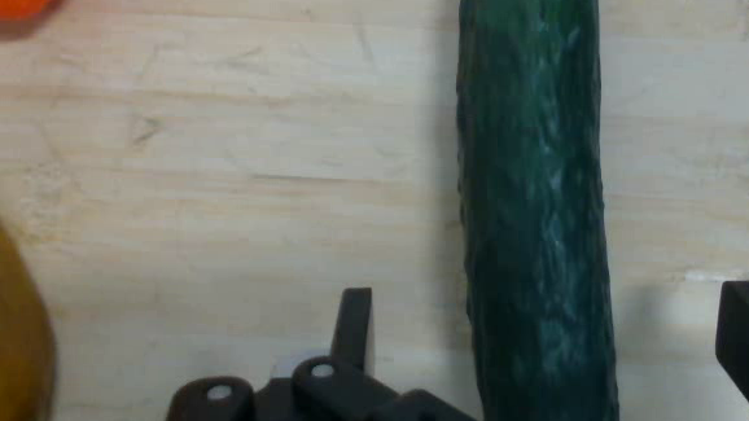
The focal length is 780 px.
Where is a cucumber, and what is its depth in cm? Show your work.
Pixel: (528, 58)
Endpoints: (461, 174), (599, 167)
Apparent size = sqrt((599 - 461)**2 + (174 - 167)**2) = 138 px
Real size ~ 3.5 cm
Distance from the camera = focal length * real size / apparent size = 780 * 3.5 / 138 = 19.8 cm
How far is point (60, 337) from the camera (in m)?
0.23
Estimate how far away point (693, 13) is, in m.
0.23
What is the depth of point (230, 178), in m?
0.23
